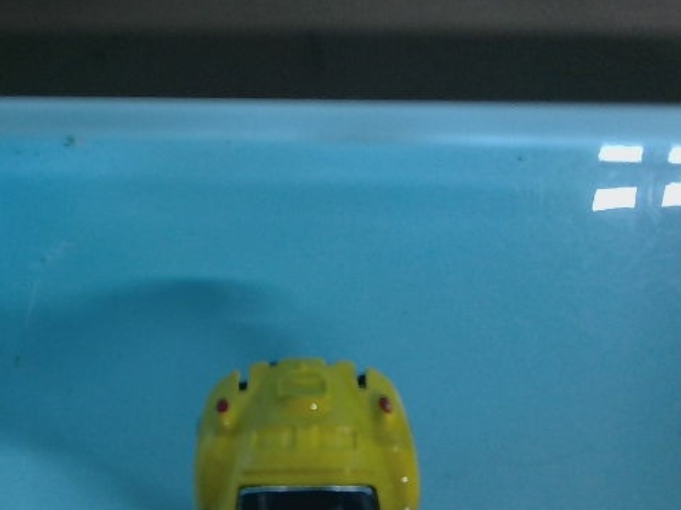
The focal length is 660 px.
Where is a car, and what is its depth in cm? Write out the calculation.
Position in the image: (306, 468)
Endpoints: (196, 462), (417, 462)
Apparent size = 417 - 196 = 221 px
Actual size ≈ 4.5 cm
Depth = focal length × actual size / apparent size = 660 × 4.5 / 221 = 13.4 cm
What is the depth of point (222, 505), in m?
0.12
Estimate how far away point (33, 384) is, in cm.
20.3
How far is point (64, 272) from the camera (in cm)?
19.5
